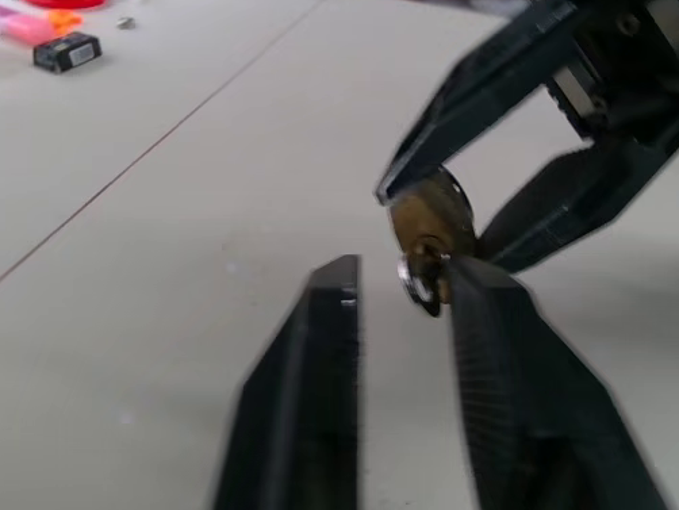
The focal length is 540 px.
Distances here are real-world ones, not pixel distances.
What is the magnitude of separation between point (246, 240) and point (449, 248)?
0.553 ft

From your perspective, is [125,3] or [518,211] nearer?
[518,211]

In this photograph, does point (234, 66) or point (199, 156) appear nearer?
point (199, 156)

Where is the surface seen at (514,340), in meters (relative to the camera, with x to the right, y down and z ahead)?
(0.023, 0.011, 0.070)

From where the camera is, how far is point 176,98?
375 millimetres

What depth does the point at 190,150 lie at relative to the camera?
0.33m

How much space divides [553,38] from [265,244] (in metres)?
0.17

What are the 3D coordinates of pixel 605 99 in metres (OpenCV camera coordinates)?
(0.071, -0.042, 0.138)

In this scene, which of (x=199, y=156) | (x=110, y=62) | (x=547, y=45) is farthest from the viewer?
(x=110, y=62)

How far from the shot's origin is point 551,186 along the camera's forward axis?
0.422 ft

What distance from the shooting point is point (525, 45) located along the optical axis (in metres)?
0.12

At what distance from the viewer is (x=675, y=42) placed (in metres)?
0.12

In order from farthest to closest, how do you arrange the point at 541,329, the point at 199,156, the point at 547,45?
the point at 199,156, the point at 547,45, the point at 541,329

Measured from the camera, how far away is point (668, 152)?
0.13 meters

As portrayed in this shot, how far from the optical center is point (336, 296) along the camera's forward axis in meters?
0.08

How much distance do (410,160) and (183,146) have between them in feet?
0.81

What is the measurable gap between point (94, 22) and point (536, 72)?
456 mm

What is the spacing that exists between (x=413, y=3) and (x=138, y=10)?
0.30 m

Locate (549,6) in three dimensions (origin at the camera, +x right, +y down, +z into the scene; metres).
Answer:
(0.050, -0.060, 0.123)

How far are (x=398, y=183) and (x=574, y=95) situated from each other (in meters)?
0.07

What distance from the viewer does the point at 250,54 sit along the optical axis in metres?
0.43

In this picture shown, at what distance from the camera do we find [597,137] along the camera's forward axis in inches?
5.70

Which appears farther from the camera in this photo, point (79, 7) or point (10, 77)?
point (79, 7)
